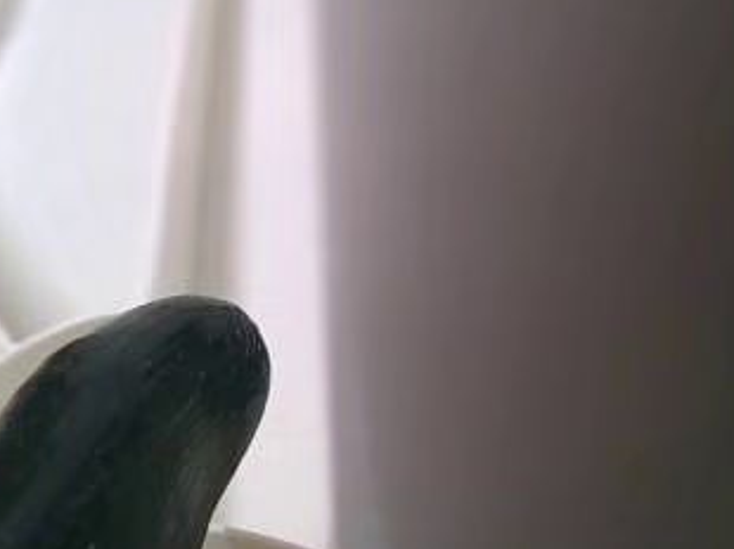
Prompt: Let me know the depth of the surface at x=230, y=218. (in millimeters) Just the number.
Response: 245

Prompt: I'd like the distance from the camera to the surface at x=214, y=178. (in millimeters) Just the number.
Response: 263

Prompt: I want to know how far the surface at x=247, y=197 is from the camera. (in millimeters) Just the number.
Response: 253

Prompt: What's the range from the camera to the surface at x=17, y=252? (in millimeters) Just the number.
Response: 244

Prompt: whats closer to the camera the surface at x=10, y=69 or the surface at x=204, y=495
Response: surface at x=204, y=495

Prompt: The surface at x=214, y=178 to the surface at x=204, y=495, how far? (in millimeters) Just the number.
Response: 186

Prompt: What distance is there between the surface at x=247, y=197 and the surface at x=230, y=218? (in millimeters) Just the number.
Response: 10

